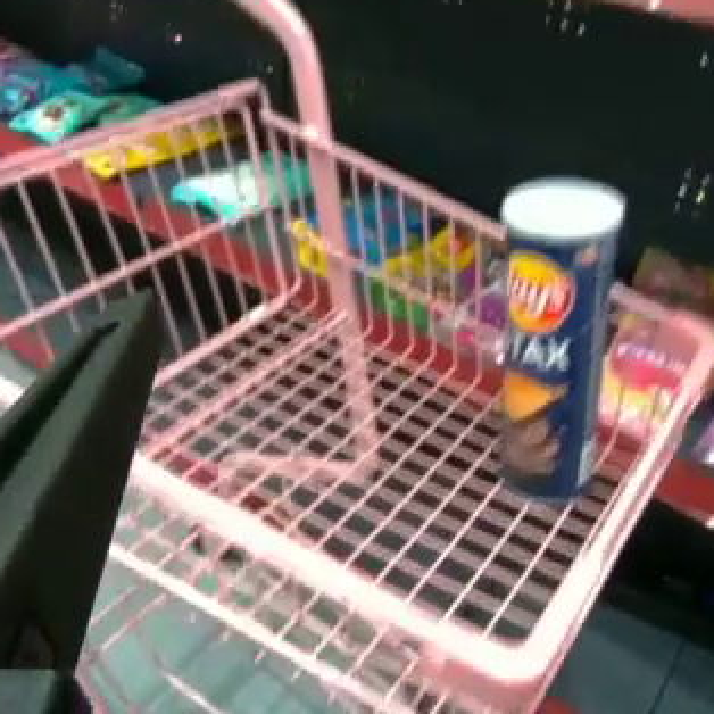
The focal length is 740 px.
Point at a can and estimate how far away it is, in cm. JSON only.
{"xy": [555, 342], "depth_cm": 44.6}
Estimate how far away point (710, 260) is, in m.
0.904
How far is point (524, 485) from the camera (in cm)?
51.4
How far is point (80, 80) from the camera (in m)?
1.306
